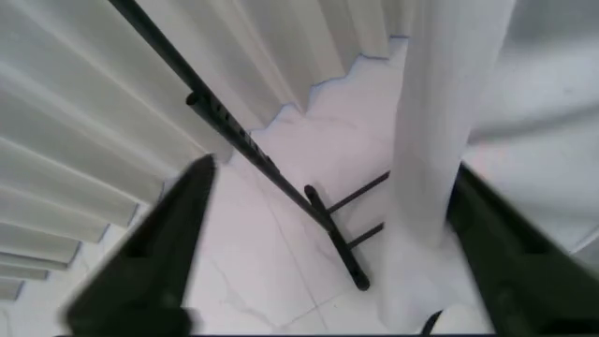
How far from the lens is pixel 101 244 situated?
1.363m

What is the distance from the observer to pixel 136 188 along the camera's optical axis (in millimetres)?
1257

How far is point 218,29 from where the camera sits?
0.995 m

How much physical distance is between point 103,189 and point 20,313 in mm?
753

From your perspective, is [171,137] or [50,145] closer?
[50,145]

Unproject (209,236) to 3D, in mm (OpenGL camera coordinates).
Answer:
(-338, -263, -1183)

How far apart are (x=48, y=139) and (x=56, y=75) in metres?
0.226

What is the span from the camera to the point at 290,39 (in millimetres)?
1126

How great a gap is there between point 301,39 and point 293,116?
31.6 centimetres

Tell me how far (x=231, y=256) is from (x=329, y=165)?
0.495 m

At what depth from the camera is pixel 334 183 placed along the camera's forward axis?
3.583 feet

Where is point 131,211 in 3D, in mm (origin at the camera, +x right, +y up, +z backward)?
(-737, -189, -1353)

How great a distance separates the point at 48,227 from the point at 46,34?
780mm

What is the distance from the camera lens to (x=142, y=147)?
1178 millimetres

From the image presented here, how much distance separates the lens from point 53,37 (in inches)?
31.74

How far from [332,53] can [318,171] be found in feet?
1.554

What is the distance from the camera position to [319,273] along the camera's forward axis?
3.171 ft

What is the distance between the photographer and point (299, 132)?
4.147 feet

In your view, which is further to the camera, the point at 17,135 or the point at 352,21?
the point at 352,21

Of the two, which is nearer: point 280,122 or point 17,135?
point 17,135

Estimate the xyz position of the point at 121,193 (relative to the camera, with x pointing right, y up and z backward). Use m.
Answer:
(-0.705, -0.098, -1.218)
